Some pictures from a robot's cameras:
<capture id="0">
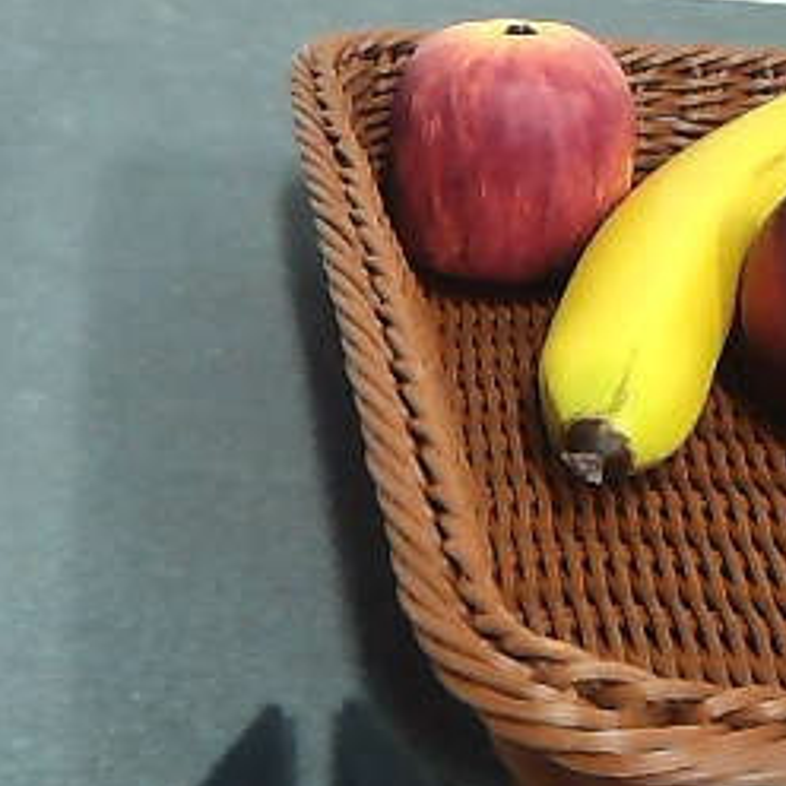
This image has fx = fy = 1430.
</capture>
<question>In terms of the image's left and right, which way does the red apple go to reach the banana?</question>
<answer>right</answer>
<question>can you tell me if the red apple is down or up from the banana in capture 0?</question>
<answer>up</answer>
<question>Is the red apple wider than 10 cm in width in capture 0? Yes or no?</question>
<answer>no</answer>
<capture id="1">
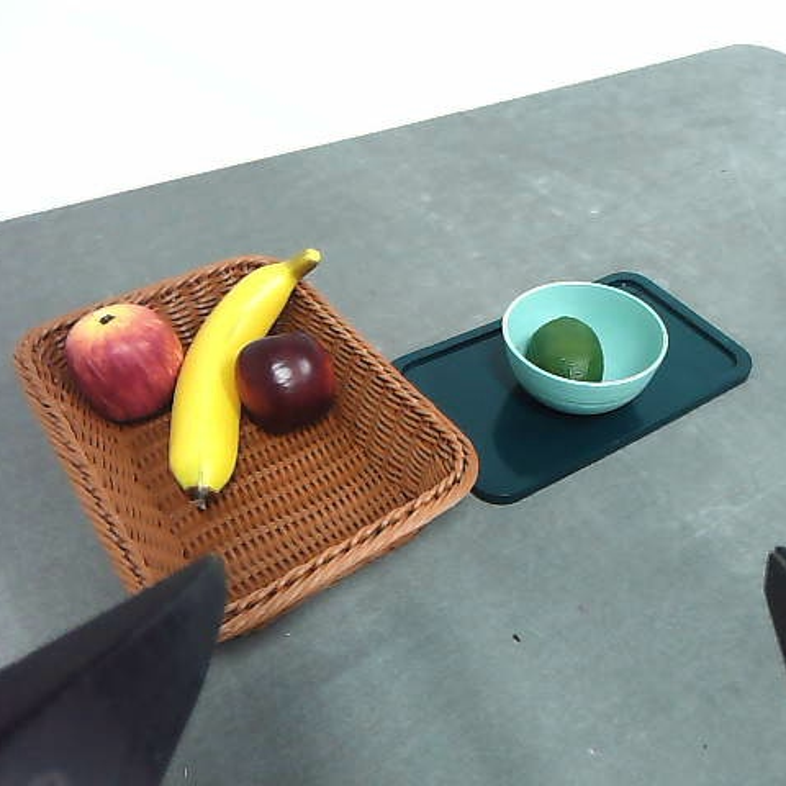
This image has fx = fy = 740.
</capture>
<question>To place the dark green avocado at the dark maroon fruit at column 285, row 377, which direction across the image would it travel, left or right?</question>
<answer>left</answer>
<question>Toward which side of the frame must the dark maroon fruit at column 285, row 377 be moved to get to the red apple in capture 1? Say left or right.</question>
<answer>left</answer>
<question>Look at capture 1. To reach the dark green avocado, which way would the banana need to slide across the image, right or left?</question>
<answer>right</answer>
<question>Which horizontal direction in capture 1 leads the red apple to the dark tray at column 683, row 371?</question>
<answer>right</answer>
